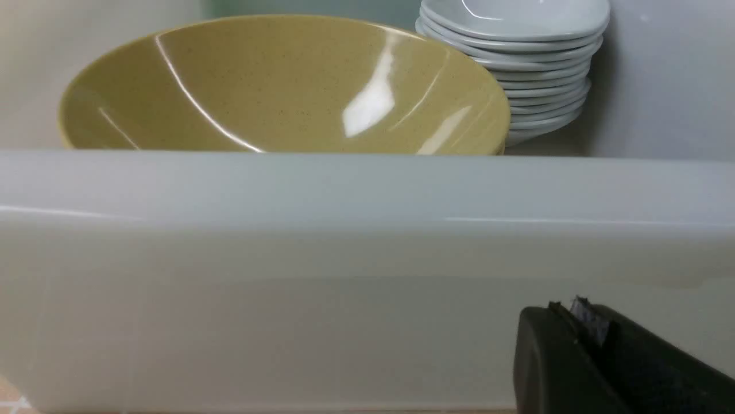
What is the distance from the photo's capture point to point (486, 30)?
350 mm

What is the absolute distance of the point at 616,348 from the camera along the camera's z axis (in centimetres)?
9.6

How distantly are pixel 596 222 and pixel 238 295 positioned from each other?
0.310 ft

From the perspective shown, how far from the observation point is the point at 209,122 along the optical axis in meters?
0.330

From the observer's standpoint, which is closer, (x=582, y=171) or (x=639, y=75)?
(x=582, y=171)

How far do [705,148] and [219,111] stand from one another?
29.1cm

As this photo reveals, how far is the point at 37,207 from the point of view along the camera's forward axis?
11.9 centimetres

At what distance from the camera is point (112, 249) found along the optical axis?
0.407 feet

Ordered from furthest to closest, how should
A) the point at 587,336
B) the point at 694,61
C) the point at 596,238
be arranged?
the point at 694,61, the point at 596,238, the point at 587,336

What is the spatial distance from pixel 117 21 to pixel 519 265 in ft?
1.112

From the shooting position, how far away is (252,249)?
0.409ft

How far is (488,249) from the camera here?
0.130 metres

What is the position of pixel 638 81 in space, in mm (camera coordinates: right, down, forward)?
(185, -91, 359)

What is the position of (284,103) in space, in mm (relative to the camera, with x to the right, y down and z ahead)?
(-57, -74, 350)

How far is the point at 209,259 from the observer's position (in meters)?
0.127

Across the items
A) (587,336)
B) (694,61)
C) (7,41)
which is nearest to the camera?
(587,336)

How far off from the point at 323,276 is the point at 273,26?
0.855ft

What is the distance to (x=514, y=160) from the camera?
142 millimetres

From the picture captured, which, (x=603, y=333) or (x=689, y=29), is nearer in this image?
(x=603, y=333)

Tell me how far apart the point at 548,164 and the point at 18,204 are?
0.131 metres

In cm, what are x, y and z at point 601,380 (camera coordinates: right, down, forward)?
(3.8, 2.8, 8.6)

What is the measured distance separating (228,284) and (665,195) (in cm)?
11.7
